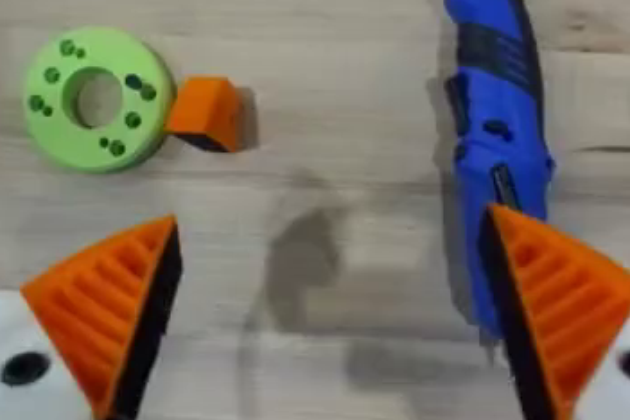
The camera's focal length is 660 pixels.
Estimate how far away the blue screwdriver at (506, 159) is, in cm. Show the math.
Physical span ≈ 5.4 cm
Opposite edges: (455, 164), (552, 156)
Span in pixels = √((552 - 455)² + (164 - 156)²) = 97 px
Distance = focal length · physical span / span in pixels = 660 · 5.4 / 97 = 36.7 cm
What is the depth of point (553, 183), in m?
0.40
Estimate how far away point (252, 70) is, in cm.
41.3
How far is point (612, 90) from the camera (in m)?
0.40
